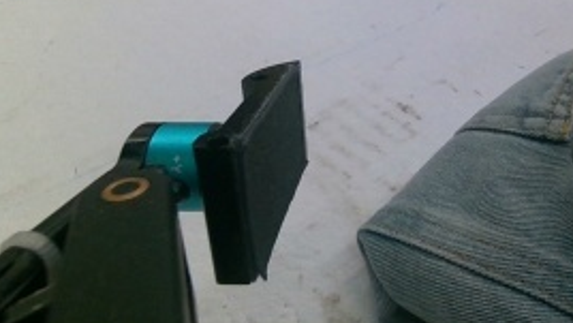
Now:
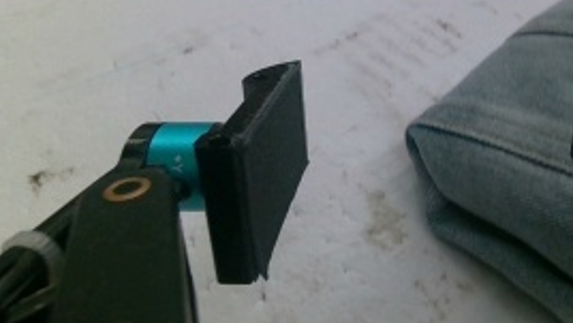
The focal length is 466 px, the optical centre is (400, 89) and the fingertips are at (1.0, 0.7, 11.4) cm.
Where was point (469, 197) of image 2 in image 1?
[416, 304]
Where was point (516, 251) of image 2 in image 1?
out of view
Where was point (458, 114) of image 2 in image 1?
[404, 220]
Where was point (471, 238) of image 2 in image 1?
out of view
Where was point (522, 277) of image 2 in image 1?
out of view
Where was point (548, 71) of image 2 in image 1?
[489, 174]
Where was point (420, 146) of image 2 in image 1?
[368, 253]
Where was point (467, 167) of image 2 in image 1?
[412, 276]
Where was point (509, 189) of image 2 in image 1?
[451, 301]
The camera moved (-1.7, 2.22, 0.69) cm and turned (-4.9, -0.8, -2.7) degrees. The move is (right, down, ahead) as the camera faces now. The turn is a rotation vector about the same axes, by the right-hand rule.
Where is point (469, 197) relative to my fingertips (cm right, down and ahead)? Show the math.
In image 1: (416, 304)
Lens distortion: small
Corrected for the turn = (416, 304) rotated by (4.9, 0.8, 2.7) degrees = (413, 258)
Shift in y = 258 - 197 = 61 px
Pixels from centre = 258 - 89 = 169 px
Depth = (focal length * move down - pixels from centre * move ahead) / shift = (466 * 2.22 - 169 * 0.69) / 61 = (1034.52 - 116.61) / 61 = 917.91 / 61 = 15.0 cm
Right of the camera = (x - centre x) * depth / focal length = (469 - 400) * 15.0 / 466 = 2.2 cm
Down from the camera = (y - centre y) * depth / focal length = (197 - 89) * 15.0 / 466 = 3.5 cm
From the fingertips = (right, down, depth) - fingertips = (2.2, 3.5, 15.0) - (1.0, 0.7, 11.4) = (1.2, 2.8, 3.6) cm
Would the fingertips close on that exact spot? no
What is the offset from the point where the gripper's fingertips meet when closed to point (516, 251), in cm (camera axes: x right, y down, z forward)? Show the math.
In image 1: out of view, so can't triangulate
Depth by eye ≈ 14.2 cm
Right of the camera = (x - centre x) * depth / focal length = (516 - 400) * 14.2 / 466 = 3.5 cm
Down from the camera = (y - centre y) * depth / focal length = (251 - 89) * 14.2 / 466 = 4.9 cm
From the fingertips = (right, down, depth) - fingertips = (3.5, 4.9, 14.2) - (1.0, 0.7, 11.4) = (2.5, 4.2, 2.8) cm
Would the fingertips close on that exact spot? no
